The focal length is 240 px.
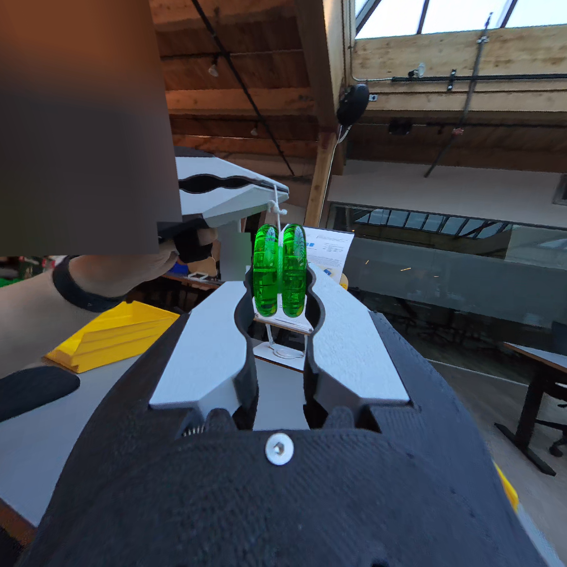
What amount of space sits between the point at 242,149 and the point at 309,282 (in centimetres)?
549.7

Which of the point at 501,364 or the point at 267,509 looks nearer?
the point at 267,509

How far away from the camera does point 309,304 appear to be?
4.17 inches

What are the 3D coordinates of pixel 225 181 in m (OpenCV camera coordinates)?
(-0.044, -0.076, 0.178)

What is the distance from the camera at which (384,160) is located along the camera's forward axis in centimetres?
411.3

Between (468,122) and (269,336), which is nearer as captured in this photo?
(269,336)

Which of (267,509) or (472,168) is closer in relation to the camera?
(267,509)

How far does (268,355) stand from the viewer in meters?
0.837

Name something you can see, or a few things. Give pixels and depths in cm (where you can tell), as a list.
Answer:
- knotted string (276, 211)
- clear green yoyo (279, 270)
- yellow bin (110, 334): 58.4 cm
- stand (328, 248): 85.6 cm

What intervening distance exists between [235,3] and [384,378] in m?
3.280

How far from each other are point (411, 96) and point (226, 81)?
8.080 feet

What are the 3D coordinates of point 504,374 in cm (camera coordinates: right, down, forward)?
(345.9, 143.2, 372.7)

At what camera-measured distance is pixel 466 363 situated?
12.812ft

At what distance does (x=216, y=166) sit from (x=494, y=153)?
5.106 metres

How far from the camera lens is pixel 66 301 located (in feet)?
0.738

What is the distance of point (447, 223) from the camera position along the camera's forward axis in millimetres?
3930

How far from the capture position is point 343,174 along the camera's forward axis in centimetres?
430.8

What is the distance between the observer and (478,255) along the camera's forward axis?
3815 mm
